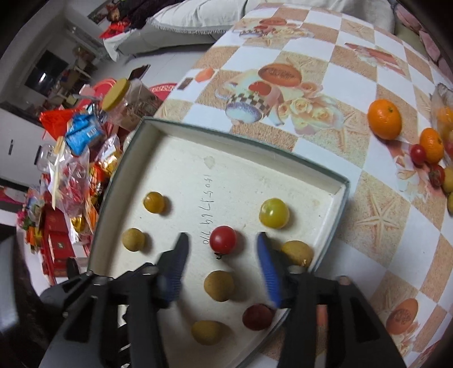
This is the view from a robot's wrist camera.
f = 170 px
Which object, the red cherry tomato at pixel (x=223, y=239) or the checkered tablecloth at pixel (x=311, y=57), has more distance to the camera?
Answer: The checkered tablecloth, by depth.
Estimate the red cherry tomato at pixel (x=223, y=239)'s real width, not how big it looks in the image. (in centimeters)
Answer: 2.2 cm
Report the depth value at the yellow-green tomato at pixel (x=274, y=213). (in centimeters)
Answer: That's 11.5 cm.
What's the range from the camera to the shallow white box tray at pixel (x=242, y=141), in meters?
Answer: It's roughly 0.125 m from the lens.
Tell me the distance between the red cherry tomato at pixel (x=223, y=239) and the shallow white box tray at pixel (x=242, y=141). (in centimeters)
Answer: About 7.3 cm apart.
